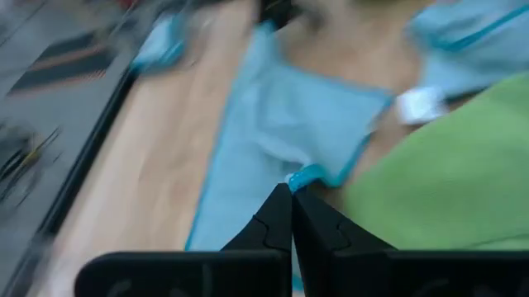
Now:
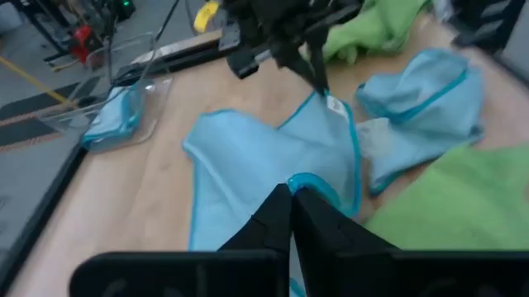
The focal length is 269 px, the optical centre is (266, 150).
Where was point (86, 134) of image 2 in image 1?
[134, 60]
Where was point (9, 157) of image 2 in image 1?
[62, 93]
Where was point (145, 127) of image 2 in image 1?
[190, 54]
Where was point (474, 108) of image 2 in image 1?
out of view
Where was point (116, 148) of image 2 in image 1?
[162, 74]
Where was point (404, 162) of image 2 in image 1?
[450, 93]
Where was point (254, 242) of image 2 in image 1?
on the gripper
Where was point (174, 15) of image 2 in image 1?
out of view
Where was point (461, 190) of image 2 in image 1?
[508, 117]
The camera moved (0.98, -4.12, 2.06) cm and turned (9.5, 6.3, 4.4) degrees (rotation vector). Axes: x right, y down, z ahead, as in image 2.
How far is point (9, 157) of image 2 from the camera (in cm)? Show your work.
In image 1: (62, 93)
Lens distortion: small
Corrected for the turn = (62, 93) rotated by (-9.5, -6.3, -4.4) degrees = (13, 153)
Shift in x = 13 − 9 = 4 px, too small to triangulate
Depth by eye ≈ 237.5 cm
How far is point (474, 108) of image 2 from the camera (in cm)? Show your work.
In image 1: out of view, so can't triangulate
Depth by eye ≈ 31.3 cm
